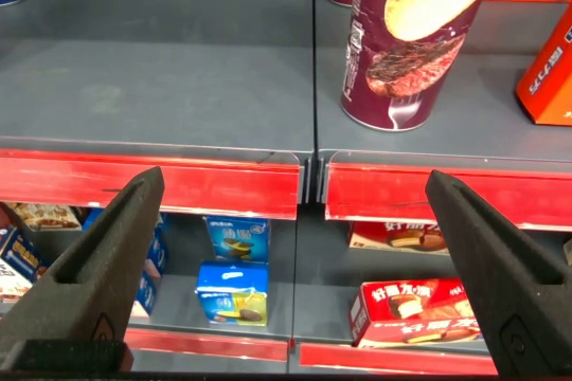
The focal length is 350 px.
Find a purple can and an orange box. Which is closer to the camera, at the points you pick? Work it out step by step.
Purple can: at (407, 32), depth ≈ 18.7 cm
Orange box: at (565, 88), depth ≈ 21.5 cm
Compare the depths: 18.7 < 21.5
Closer: purple can
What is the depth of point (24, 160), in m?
0.238
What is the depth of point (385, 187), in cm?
22.4
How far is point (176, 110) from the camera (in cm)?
26.2
